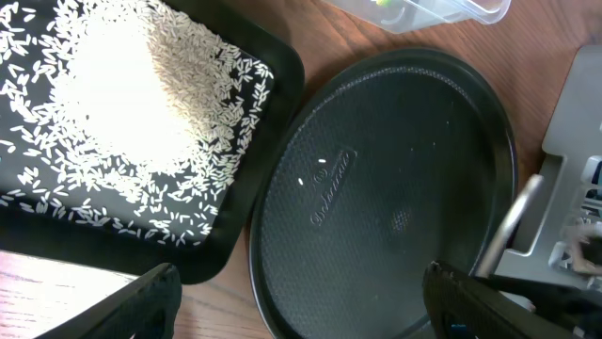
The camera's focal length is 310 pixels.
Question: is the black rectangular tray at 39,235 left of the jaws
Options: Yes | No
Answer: Yes

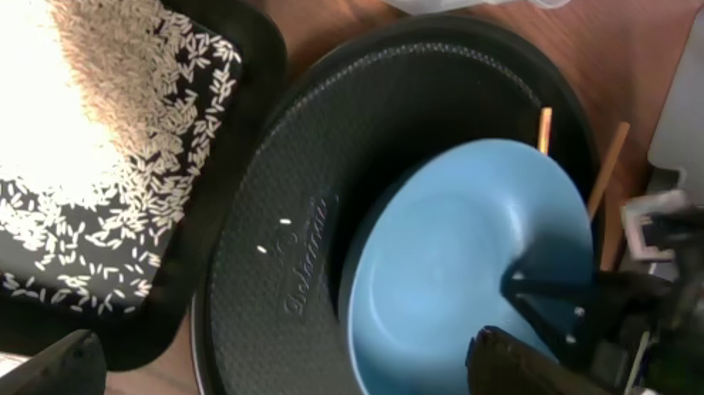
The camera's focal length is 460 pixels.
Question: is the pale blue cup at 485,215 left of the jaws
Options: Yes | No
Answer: No

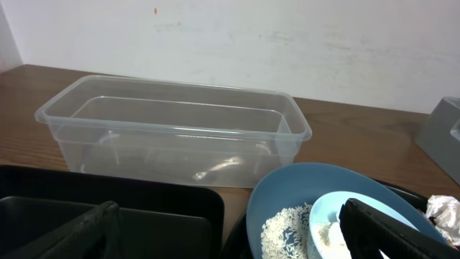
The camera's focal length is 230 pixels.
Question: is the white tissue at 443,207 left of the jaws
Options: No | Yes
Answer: No

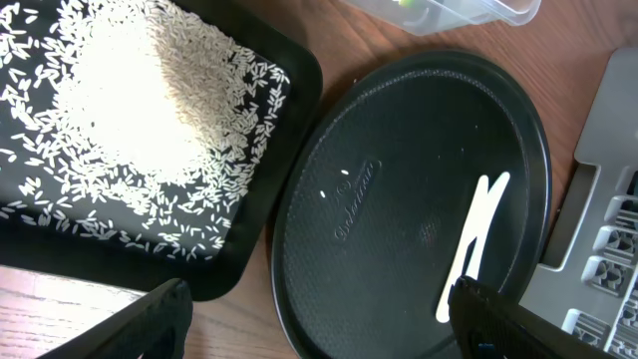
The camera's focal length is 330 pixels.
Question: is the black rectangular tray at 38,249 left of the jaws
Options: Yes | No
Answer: Yes

